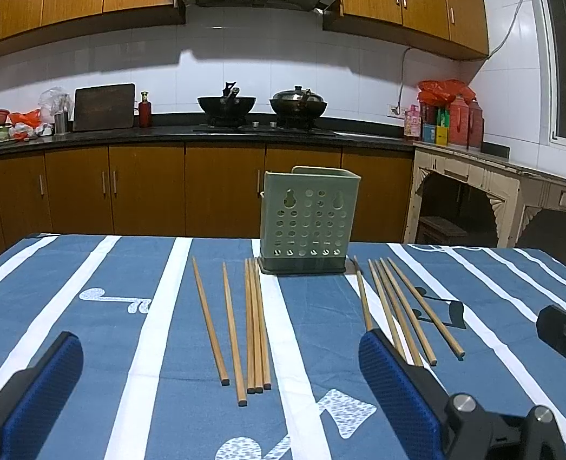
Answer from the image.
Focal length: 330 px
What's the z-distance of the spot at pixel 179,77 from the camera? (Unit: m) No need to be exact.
~1.88 metres.
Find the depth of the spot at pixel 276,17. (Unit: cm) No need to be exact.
~186 centimetres.
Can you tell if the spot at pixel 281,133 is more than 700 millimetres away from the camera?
Yes.
